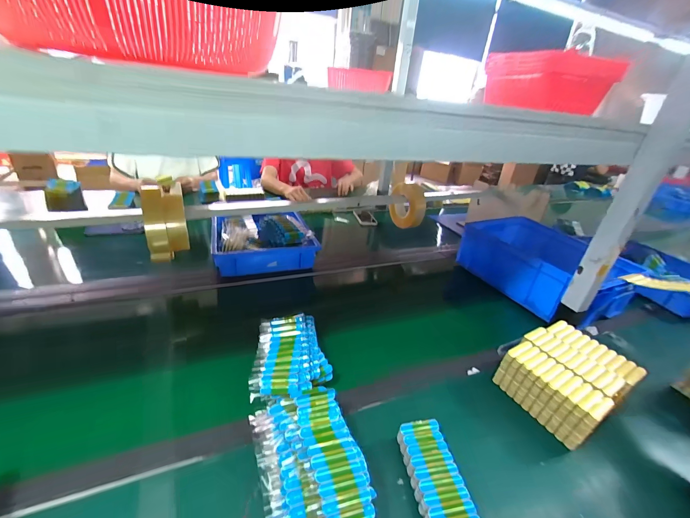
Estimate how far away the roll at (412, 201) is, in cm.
106.2
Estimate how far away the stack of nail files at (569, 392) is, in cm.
59.7
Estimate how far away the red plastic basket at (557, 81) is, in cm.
58.8
